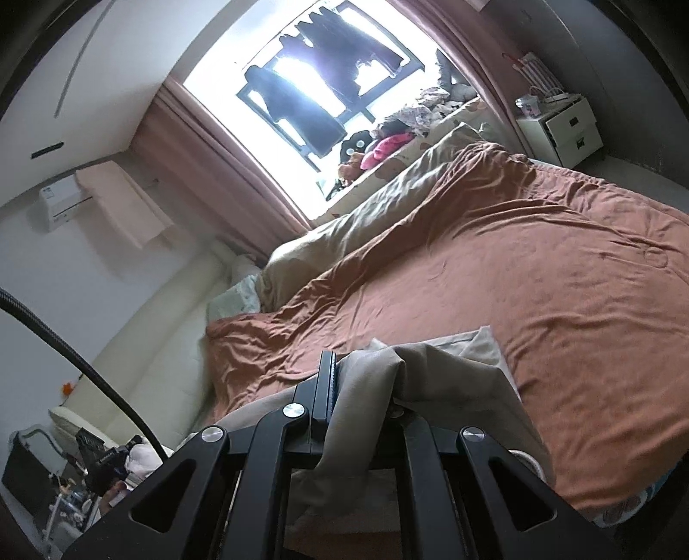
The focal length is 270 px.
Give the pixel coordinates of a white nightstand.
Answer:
(560,129)

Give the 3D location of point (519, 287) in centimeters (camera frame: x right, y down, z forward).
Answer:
(30.0, -0.7, 38.8)

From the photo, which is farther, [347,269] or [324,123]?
[324,123]

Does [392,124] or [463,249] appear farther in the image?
[392,124]

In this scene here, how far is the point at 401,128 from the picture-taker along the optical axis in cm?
149.6

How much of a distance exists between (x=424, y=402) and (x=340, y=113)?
2.513 meters

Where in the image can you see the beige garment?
(435, 366)

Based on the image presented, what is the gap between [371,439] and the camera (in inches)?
2.91

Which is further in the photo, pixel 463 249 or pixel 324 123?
pixel 324 123

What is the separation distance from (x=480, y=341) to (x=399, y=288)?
34.2 cm

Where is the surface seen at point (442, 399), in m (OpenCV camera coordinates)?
(0.039, 0.042, 0.095)

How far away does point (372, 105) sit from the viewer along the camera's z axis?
6.673 feet

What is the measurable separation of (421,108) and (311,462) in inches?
73.64

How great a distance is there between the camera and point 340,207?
1713mm

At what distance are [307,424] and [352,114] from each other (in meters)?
2.572

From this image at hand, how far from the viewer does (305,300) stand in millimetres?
1091

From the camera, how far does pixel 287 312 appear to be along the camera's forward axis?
3.658 ft

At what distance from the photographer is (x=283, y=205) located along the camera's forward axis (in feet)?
5.665

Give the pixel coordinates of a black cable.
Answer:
(78, 366)

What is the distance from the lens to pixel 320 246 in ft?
4.165
